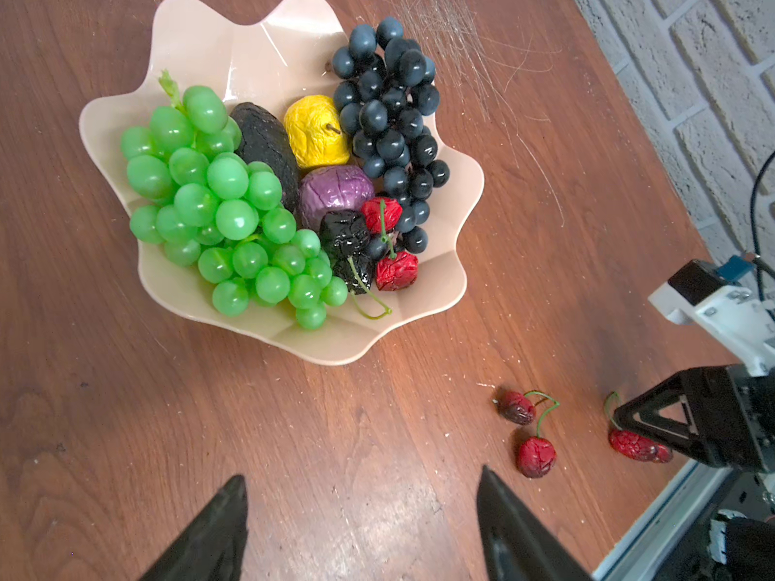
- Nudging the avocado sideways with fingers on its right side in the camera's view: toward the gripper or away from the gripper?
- Away from the gripper
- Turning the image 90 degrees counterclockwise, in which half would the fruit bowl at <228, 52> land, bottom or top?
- Bottom
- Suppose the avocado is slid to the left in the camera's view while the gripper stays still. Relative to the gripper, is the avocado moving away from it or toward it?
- Away from it
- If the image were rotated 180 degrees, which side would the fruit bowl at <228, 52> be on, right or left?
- Right
